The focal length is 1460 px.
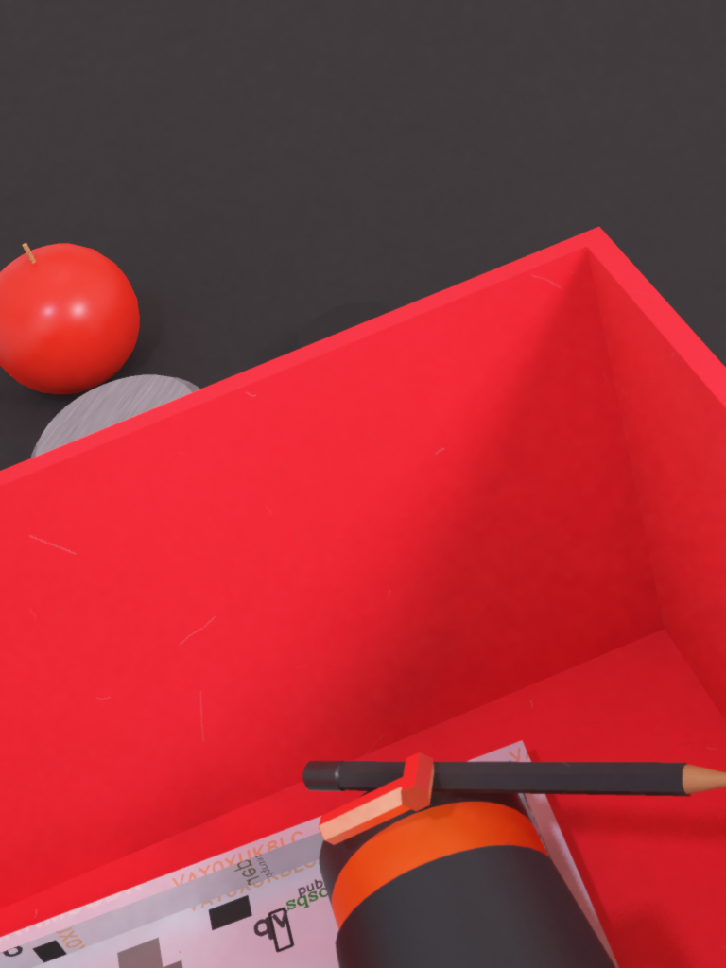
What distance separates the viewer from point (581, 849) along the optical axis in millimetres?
466

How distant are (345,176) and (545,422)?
415mm

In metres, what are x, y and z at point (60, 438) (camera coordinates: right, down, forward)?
(-0.104, -0.016, 0.501)

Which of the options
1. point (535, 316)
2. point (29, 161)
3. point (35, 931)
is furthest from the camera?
point (29, 161)

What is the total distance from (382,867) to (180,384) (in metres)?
0.19

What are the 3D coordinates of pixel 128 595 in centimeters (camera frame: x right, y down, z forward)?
(-7.2, 3.4, 44.3)

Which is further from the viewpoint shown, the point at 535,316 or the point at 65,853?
the point at 65,853

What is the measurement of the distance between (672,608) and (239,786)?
0.16m

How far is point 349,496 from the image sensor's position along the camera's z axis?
445 mm

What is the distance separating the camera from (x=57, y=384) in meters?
0.71

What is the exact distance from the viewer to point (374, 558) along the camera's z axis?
18.23 inches

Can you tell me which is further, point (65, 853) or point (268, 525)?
point (65, 853)

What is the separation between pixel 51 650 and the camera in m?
0.45

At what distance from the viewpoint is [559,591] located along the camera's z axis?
49.6 cm

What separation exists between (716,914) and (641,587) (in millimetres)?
116

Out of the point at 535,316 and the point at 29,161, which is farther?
the point at 29,161

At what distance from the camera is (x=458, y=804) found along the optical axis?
41.2cm

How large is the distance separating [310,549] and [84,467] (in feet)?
0.26

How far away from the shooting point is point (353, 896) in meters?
0.41

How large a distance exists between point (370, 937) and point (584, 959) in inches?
1.80

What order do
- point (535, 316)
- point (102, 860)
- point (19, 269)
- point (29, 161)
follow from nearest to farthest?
1. point (535, 316)
2. point (102, 860)
3. point (19, 269)
4. point (29, 161)

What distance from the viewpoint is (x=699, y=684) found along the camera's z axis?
19.71 inches

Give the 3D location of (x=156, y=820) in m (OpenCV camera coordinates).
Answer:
(-0.072, 0.117, 0.507)
